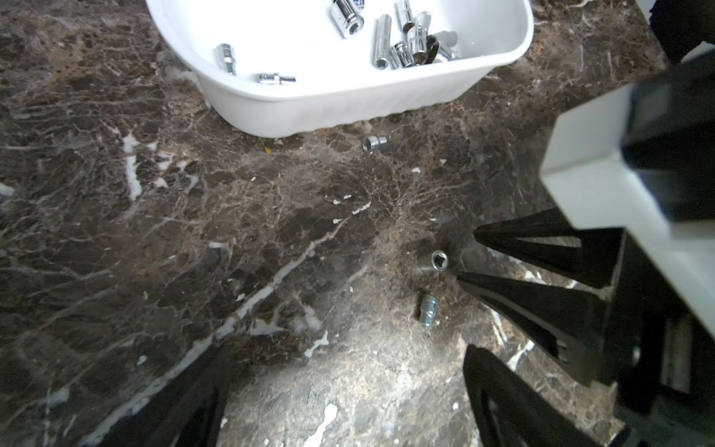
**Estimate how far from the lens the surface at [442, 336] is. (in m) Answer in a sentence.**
In camera coordinates, the surface at [442, 336] has a depth of 0.182 meters.

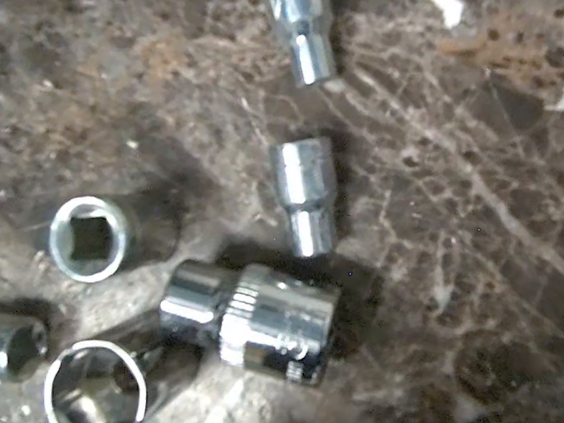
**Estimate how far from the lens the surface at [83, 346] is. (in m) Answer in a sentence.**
In camera coordinates, the surface at [83, 346] has a depth of 0.092 meters.

